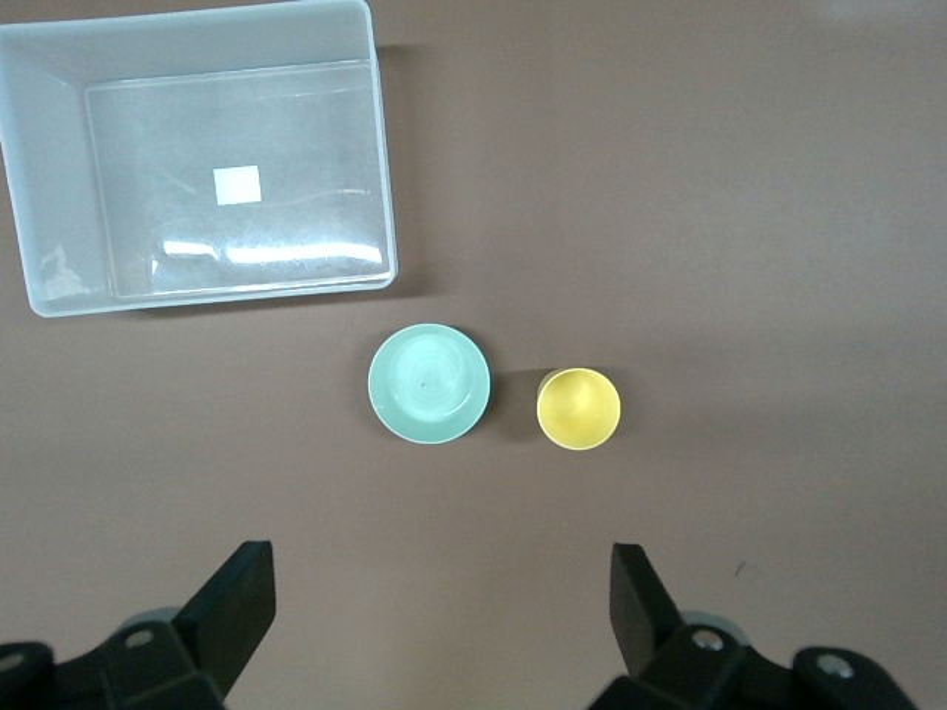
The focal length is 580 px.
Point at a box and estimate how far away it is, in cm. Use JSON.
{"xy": [196, 159], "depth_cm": 57.6}
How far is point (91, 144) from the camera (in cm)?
57.3
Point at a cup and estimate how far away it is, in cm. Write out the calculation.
Position in the image: (577, 400)
Endpoints: (537, 409), (619, 409)
Span in pixels = 619 − 537 = 82 px
Physical span ≈ 8.2 cm
Depth = focal length × physical span ÷ span in pixels = 580 × 8.2 ÷ 82 = 58.0 cm
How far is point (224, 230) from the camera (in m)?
0.585
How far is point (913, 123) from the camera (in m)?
0.582
